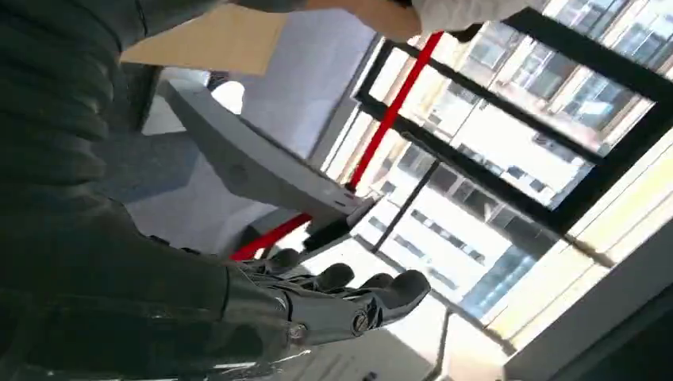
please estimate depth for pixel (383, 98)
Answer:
about 354.4cm
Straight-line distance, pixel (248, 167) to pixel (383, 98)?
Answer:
about 250.5cm
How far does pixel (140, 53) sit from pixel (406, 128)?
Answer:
about 313.8cm
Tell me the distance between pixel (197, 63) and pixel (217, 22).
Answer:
about 7.1cm
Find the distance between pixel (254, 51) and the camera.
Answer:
about 65.1cm
